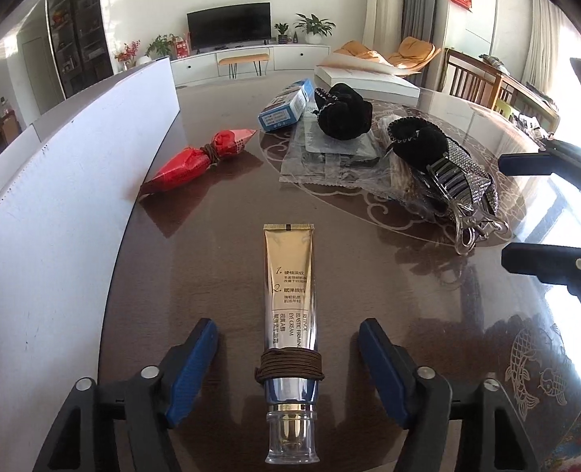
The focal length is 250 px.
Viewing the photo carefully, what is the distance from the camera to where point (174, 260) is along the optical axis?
0.494 ft

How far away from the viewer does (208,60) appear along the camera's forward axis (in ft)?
6.740

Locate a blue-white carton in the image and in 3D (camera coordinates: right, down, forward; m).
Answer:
(284,104), at (-0.006, -0.143, 0.242)

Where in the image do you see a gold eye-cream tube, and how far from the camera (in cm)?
[287,285], 10.5 cm

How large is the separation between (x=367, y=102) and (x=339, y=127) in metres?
0.045

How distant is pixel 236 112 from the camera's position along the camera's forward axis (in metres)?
0.317

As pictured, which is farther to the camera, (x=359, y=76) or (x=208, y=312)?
(x=359, y=76)

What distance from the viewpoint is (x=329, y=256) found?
153 mm

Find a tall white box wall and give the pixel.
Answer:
(50,189)

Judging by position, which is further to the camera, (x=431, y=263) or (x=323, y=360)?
(x=431, y=263)

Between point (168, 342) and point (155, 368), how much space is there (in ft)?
0.166

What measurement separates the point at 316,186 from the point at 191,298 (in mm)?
127

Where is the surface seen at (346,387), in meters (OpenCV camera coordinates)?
(0.027, 0.072, 0.102)

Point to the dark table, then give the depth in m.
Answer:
(211,270), 0.146 m

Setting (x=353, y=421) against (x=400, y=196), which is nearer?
(x=353, y=421)

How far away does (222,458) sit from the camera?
0.076 m

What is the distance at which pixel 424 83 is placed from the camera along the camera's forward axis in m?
1.951

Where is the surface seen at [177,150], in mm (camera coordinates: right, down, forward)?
(-127, -100, 250)

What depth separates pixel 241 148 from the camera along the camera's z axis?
8.76 inches

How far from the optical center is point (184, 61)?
6.551 ft

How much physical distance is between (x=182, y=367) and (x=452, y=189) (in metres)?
0.189
